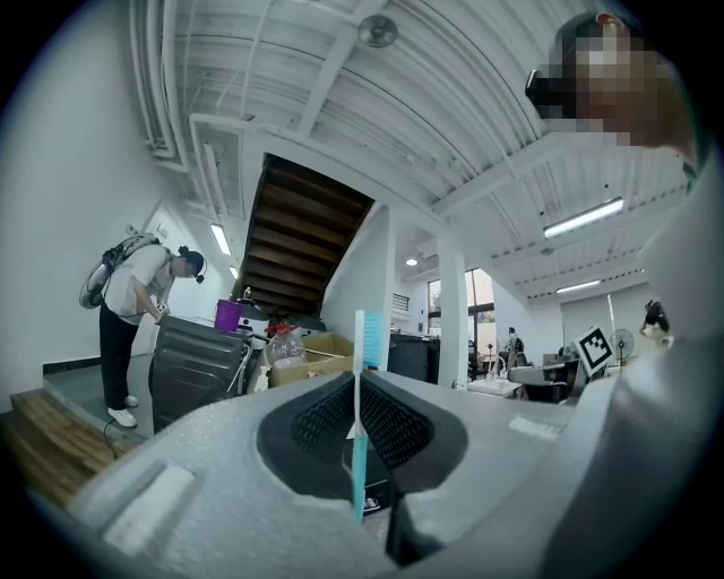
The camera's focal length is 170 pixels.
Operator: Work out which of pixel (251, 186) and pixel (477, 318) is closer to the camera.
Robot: pixel (251, 186)
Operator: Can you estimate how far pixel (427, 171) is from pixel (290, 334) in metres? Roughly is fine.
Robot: 2.0
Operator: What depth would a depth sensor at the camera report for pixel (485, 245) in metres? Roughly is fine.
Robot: 2.6
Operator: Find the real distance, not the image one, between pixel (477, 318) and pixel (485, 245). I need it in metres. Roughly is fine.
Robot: 4.8
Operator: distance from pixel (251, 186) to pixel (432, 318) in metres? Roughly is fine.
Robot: 6.6
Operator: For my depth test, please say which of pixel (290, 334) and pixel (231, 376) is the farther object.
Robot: pixel (290, 334)
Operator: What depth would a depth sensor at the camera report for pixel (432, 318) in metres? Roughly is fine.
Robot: 6.3
